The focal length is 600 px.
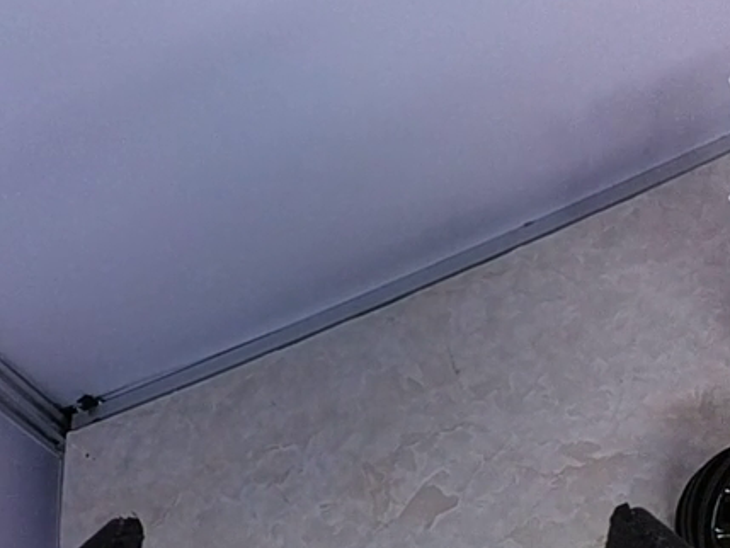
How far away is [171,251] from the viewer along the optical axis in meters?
0.49

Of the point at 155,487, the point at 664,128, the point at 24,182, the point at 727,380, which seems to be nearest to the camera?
the point at 727,380

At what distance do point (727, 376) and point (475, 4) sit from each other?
1.094 feet

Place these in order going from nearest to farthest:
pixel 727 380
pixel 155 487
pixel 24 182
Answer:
pixel 727 380 < pixel 24 182 < pixel 155 487

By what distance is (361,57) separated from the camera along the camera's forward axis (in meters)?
0.42

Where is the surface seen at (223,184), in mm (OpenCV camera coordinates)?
(-113, -71, 467)

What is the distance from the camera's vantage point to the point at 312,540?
0.41 metres

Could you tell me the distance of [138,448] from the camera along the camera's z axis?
0.52m

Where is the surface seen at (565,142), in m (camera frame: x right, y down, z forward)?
(0.181, -0.118, 0.514)

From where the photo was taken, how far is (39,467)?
0.55 metres

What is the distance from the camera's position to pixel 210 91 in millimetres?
411

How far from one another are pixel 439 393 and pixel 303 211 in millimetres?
187

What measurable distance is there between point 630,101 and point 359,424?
0.37 meters

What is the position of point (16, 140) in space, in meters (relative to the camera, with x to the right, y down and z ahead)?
(-0.264, -0.099, 0.394)

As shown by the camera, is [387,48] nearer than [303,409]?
Yes

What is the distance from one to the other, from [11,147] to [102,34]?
117 mm

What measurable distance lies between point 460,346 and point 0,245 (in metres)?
0.40

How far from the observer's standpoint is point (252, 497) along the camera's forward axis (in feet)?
1.47

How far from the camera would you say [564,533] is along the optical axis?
0.35 m

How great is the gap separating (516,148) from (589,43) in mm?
113

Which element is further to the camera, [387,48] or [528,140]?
[528,140]

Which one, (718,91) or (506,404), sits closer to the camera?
(506,404)

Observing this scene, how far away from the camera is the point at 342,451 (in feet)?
1.48
